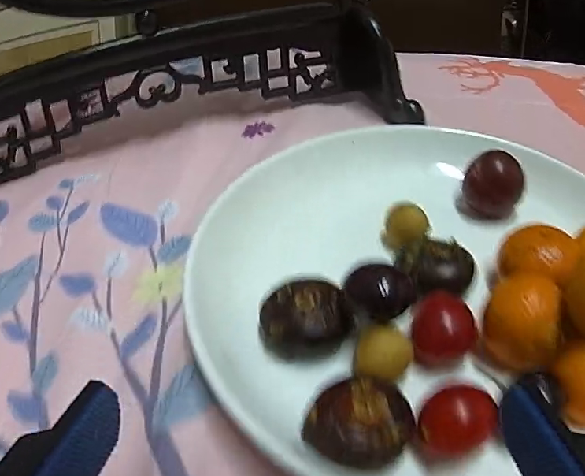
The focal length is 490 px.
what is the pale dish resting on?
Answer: it's resting on a pink surface with a floral pattern.
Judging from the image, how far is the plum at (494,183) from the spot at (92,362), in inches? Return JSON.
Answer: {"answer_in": 9.4}
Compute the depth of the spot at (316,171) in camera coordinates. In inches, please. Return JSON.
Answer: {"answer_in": 11.6}
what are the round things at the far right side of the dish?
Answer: they're small orange fruits that look like little citrus.
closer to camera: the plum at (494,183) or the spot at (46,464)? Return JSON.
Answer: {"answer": "spot at (46,464)"}
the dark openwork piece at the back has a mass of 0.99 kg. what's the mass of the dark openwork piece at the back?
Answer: its mass is 0.99 kg.
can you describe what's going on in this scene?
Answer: a white dish holding a mix of small round fruits and chestnut-like items sits on a pink floral surface. behind it there's a dark, ornate openwork piece, and two dark gripper tips poke in at the bottom of the view.
